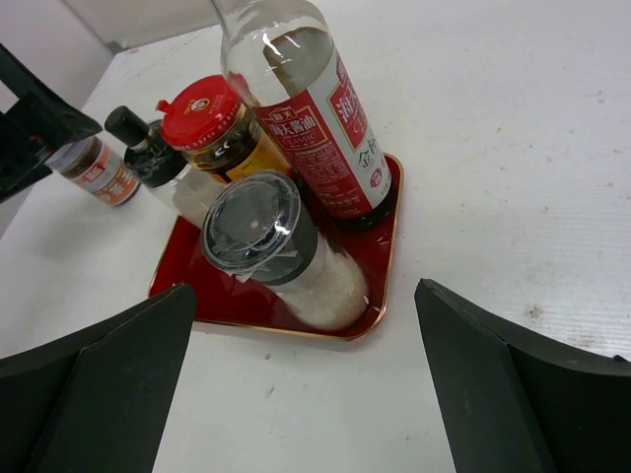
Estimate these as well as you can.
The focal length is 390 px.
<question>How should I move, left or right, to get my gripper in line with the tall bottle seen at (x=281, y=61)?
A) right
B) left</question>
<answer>B</answer>
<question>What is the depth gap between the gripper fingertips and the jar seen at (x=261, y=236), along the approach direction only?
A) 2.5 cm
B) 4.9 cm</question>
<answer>B</answer>
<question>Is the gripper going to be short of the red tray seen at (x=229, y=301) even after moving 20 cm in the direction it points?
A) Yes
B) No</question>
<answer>B</answer>
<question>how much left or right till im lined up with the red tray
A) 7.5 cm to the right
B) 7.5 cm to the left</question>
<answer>B</answer>
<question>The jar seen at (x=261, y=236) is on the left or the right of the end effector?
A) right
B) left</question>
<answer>B</answer>
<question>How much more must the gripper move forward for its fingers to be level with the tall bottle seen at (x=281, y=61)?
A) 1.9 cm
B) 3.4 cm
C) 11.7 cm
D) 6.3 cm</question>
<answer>C</answer>
